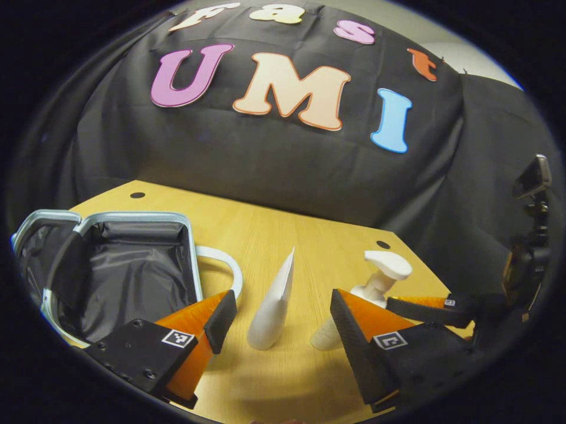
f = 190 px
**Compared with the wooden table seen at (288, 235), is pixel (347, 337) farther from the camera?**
no

